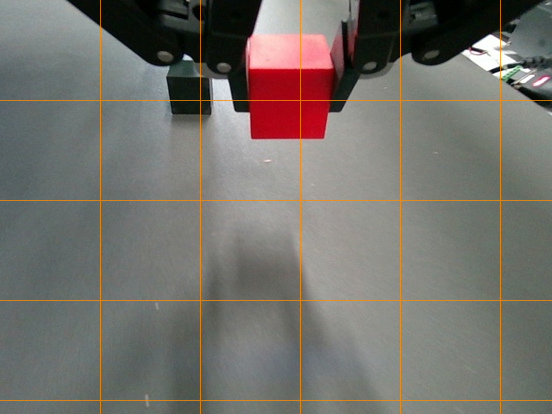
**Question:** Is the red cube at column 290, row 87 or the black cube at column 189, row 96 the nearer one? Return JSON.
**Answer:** {"estimate": "red cube"}

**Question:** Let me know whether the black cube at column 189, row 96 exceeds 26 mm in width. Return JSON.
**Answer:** {"estimate": true}

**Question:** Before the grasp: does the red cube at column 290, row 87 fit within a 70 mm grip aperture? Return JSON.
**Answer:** {"estimate": true}

